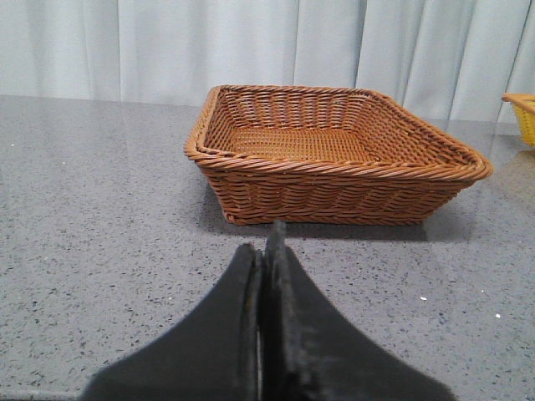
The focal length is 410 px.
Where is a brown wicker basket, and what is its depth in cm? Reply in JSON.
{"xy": [334, 154], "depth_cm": 50.1}
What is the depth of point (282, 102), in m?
0.599
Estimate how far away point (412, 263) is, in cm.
30.4
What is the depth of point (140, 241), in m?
0.310
